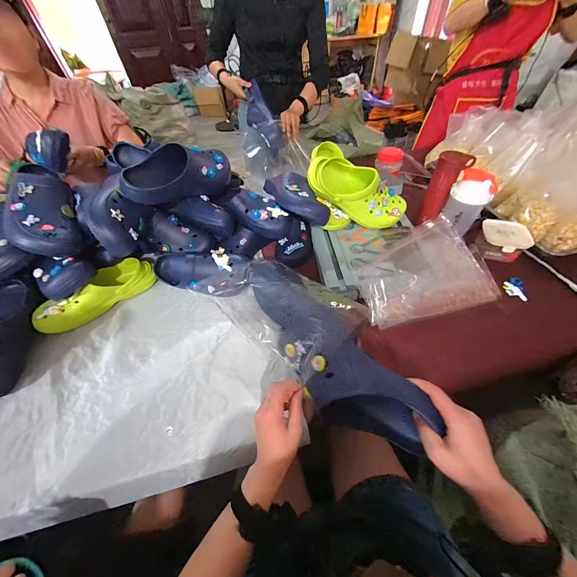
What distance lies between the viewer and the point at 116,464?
0.441 meters

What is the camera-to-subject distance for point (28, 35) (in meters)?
0.780

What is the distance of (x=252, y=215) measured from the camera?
672 mm

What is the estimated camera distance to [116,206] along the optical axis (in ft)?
1.862

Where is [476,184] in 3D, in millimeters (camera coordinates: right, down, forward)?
(496, -273, 648)

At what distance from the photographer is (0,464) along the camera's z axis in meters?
0.448

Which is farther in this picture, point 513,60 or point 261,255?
point 513,60

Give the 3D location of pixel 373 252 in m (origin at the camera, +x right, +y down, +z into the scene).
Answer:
(0.231, -0.098, 0.666)

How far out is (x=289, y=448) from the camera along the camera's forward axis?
1.164 feet

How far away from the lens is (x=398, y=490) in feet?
1.603

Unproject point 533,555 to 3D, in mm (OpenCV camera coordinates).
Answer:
(280, 305, 281)

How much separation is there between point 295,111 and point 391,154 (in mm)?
457

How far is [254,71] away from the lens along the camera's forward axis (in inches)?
43.64

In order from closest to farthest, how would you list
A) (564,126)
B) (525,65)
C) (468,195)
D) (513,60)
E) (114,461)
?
(114,461) < (468,195) < (564,126) < (513,60) < (525,65)

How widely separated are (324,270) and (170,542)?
70.0 centimetres

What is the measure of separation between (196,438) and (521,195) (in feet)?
3.549

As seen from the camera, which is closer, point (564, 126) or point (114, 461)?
point (114, 461)

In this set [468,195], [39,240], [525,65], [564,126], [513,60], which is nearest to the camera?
[39,240]

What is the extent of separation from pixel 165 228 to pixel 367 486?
0.782 m

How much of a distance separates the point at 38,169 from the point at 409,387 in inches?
40.11

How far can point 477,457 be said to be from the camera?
0.998ft

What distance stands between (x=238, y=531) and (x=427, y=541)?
13.05 inches
